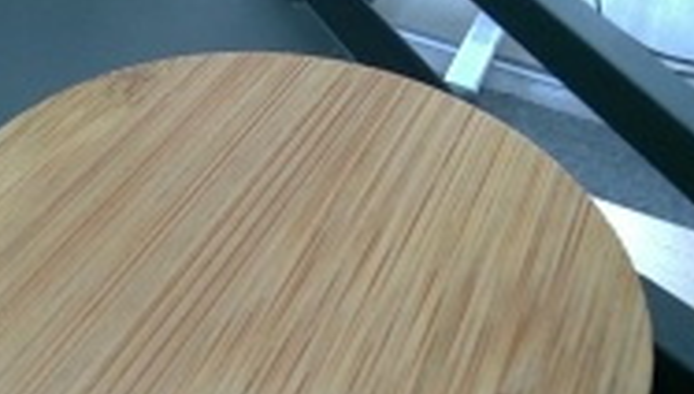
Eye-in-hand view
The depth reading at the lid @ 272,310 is 0.06 m.
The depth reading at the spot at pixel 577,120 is 1.79 m.
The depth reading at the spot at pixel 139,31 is 0.25 m.
